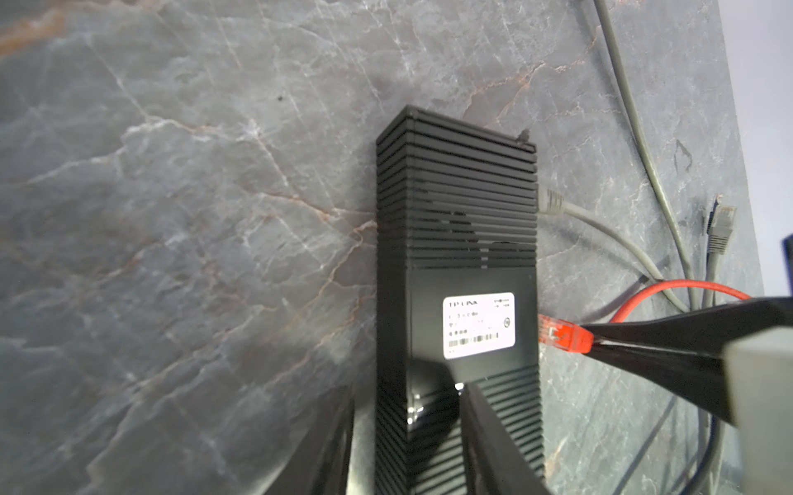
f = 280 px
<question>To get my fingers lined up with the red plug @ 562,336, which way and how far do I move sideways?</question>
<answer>Just about 8.0 centimetres right.</answer>
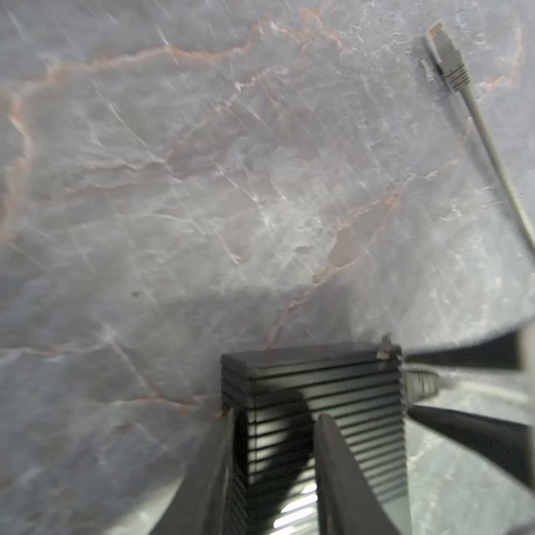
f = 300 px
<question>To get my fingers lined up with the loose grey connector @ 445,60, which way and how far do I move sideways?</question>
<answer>Just about 12.0 centimetres right.</answer>
